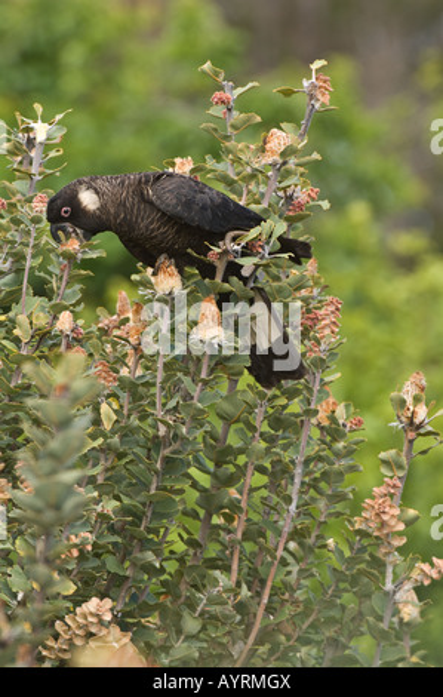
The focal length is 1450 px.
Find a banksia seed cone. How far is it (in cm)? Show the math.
Position in the image: (414, 401)
Opposite edges: (412, 424), (417, 371)
Size in pixels = √((417 - 412)² + (424 - 371)²) = 53 px
True size ≈ 6.8 cm
Distance from the camera = focal length · true size / size in pixels = 1450 · 6.8 / 53 = 186.0 cm
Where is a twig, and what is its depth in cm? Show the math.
Position in the image: (286, 522)
Opposite edges: (242, 665), (319, 371)
Size in pixels = √((319 - 242)² + (665 - 371)²) = 304 px
True size ≈ 40.8 cm
Distance from the camera = focal length · true size / size in pixels = 1450 · 40.8 / 304 = 194.6 cm
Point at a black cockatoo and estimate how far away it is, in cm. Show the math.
Position in the image: (172, 235)
Opposite edges: (80, 178), (302, 365)
Size in pixels = √((302 - 80)² + (365 - 178)²) = 290 px
True size ≈ 48.5 cm
Distance from the camera = focal length · true size / size in pixels = 1450 · 48.5 / 290 = 242.5 cm
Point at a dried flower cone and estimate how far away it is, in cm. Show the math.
Position in the image: (384, 516)
Opposite edges: (384, 479), (385, 556)
Size in pixels = √((385 - 384)² + (556 - 479)²) = 77 px
True size ≈ 9.7 cm
Distance from the camera = focal length · true size / size in pixels = 1450 · 9.7 / 77 = 182.7 cm
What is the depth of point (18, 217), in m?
2.045
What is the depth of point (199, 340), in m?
1.900
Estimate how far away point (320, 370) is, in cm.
199.5
